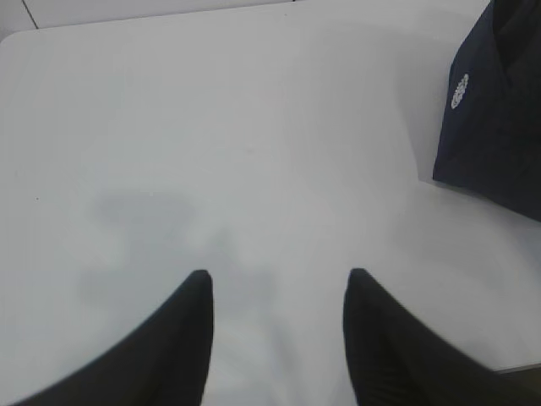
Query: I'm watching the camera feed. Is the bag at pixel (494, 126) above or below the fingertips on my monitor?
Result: above
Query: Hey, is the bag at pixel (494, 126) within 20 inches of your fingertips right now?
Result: yes
